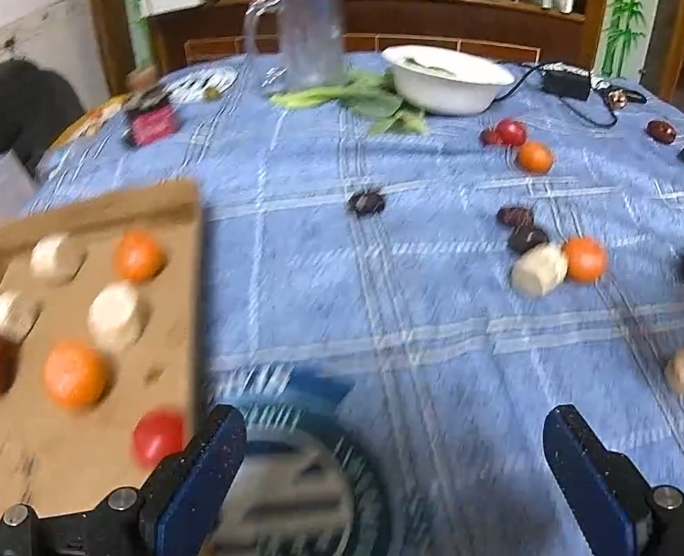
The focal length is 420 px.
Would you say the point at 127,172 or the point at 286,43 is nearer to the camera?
the point at 127,172

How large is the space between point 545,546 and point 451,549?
0.04 metres

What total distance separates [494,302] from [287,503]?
0.16 m

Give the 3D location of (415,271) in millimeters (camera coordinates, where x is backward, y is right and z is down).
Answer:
(-262, 46, -4)

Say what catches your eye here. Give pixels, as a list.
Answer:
- cardboard tray [19,448]

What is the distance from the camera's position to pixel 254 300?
0.25 m

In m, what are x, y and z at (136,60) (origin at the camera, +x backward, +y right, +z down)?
(-1.274, -0.777, -0.788)

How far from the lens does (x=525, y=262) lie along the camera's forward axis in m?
0.24

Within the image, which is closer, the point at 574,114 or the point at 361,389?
the point at 361,389

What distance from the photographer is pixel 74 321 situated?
24.0 centimetres

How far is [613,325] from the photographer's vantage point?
0.22m

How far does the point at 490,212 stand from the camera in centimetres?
30.3

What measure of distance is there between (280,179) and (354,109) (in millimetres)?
159

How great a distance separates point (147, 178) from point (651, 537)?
41.6 cm

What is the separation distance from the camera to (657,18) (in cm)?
75.5

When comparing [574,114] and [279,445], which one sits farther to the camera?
[574,114]

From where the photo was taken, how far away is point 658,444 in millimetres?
160

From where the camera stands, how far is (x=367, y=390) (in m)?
0.20
